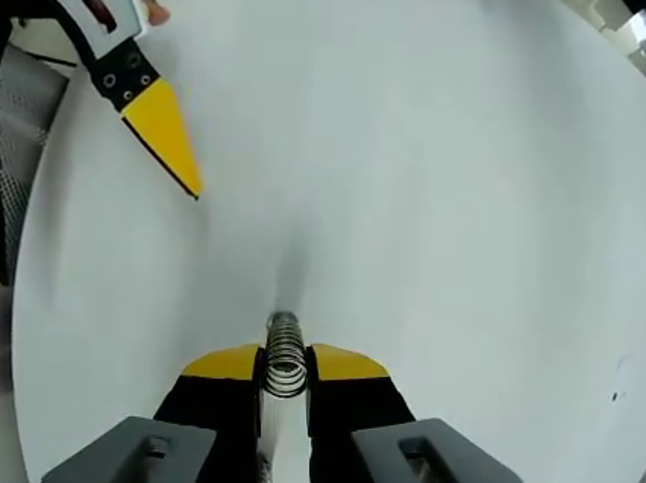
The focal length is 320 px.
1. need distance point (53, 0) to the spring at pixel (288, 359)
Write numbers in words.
One hundred seventy millimetres
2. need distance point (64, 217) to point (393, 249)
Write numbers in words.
Two hundred three millimetres
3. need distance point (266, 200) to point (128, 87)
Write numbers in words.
Ninety-seven millimetres
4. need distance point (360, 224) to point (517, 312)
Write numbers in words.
One hundred thirty-seven millimetres
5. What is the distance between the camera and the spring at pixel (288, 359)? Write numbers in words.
One hundred eleven millimetres
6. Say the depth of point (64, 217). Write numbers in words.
One hundred fifty-two millimetres
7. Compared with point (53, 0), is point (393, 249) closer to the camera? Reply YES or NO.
NO
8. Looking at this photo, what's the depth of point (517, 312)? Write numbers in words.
One hundred ninety-nine millimetres
